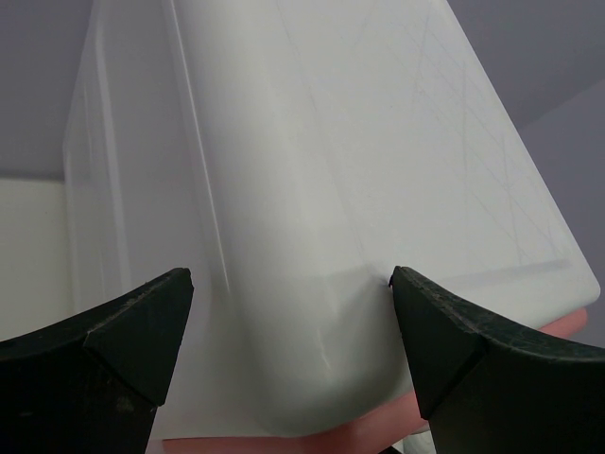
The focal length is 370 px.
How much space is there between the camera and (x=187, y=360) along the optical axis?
163 mm

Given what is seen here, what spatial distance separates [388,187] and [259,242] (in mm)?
80

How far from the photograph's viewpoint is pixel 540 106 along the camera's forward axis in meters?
0.732

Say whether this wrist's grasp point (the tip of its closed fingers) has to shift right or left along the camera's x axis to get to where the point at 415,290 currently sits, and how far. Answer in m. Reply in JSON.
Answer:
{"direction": "right", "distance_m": 0.041}

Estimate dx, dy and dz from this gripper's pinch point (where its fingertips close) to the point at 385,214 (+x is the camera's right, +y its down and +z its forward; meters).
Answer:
(0.044, -0.025, 0.026)

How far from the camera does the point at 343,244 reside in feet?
0.493

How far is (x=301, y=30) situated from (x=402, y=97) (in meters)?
0.075

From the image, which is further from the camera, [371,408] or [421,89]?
[421,89]

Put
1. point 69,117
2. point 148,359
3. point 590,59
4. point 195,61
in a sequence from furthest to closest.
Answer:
point 590,59 > point 69,117 > point 195,61 > point 148,359

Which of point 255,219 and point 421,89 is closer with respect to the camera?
point 255,219

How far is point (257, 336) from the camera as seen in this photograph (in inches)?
5.07

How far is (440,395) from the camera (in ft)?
0.319

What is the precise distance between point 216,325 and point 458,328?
93 mm

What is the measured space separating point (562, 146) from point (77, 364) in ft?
2.958

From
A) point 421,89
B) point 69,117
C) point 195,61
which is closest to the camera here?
point 195,61

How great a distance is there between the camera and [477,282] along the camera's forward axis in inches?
7.82

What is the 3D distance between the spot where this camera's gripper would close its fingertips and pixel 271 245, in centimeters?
1.8

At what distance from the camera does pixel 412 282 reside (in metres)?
0.123

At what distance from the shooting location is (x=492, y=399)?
7.0 cm

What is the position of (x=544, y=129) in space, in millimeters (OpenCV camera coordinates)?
(503, -216, 767)

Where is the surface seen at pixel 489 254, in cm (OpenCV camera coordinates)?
(10.9, 1.3, 21.8)

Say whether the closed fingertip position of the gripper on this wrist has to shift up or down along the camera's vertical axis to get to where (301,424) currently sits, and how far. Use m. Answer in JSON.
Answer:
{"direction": "down", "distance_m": 0.044}

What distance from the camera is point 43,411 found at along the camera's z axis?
67 mm

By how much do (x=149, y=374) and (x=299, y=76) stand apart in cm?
14.8

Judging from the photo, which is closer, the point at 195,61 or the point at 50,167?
the point at 195,61

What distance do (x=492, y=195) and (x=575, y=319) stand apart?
12.9 centimetres

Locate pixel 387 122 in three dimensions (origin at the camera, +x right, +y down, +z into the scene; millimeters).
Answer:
(47, -62, 210)
